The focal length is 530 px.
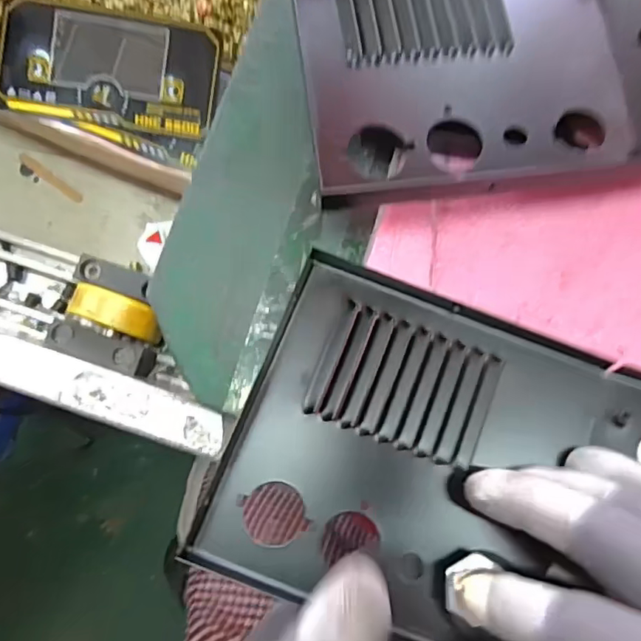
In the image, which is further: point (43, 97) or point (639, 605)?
point (43, 97)

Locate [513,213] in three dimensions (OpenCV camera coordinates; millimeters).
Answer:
(85, -46, 227)

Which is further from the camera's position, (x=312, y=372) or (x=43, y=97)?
(x=43, y=97)

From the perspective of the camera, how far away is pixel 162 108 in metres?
0.322

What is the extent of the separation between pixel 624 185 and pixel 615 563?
6.29 inches

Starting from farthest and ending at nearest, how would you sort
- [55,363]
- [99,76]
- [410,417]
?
[99,76] → [55,363] → [410,417]

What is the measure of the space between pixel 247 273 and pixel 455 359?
0.316 feet

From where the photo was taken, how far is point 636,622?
0.130 meters

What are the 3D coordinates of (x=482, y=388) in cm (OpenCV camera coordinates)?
(6.8, 2.8, 21.1)

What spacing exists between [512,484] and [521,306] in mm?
82

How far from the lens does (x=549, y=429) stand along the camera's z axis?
0.669 ft

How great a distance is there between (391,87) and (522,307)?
10.5 cm

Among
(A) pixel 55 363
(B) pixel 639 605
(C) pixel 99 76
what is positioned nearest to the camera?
(B) pixel 639 605

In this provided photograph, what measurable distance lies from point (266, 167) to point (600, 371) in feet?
0.558

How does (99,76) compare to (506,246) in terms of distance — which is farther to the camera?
(99,76)

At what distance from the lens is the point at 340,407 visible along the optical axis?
0.691 ft

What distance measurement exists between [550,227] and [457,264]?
0.044 meters

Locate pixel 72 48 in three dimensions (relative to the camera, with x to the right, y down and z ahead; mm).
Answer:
(-137, -152, 329)

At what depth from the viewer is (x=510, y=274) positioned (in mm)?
224

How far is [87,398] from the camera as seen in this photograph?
258 mm

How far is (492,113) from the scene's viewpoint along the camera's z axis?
21.5 centimetres

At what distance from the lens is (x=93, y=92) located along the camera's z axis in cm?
32.5

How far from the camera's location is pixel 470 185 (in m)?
0.199
